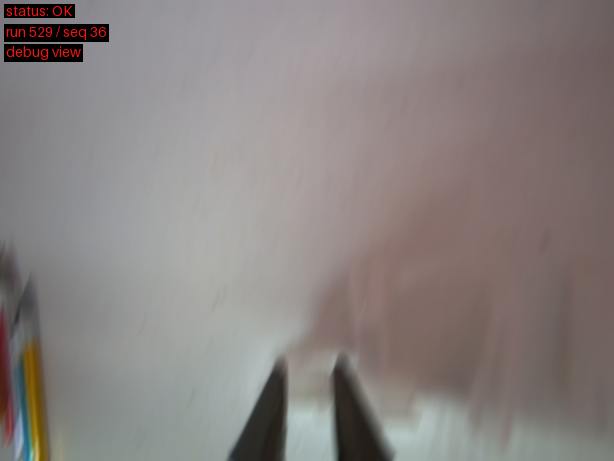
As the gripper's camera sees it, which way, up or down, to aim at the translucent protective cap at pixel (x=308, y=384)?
Down
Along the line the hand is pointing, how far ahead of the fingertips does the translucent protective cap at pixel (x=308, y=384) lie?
~14 mm
